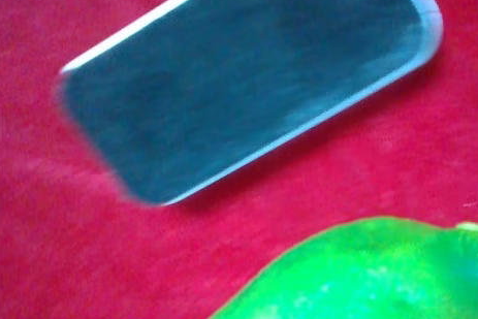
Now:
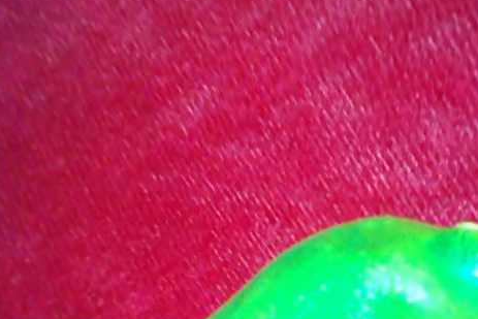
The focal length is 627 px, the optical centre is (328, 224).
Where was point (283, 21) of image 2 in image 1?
out of view
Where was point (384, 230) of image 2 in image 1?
moved
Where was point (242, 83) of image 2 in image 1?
out of view
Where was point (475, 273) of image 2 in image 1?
moved
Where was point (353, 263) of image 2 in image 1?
moved
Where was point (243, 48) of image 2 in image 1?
out of view
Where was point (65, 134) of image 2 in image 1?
out of view
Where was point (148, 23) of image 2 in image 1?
out of view
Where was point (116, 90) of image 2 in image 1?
out of view
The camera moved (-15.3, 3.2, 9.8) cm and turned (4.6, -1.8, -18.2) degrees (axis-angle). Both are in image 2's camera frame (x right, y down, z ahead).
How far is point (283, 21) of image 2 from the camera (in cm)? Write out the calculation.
In image 1: out of view, so can't triangulate
Depth by eye: about 17.2 cm
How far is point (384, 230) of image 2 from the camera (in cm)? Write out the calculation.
In image 1: it moved, so can't triangulate
Depth by eye: about 9.8 cm
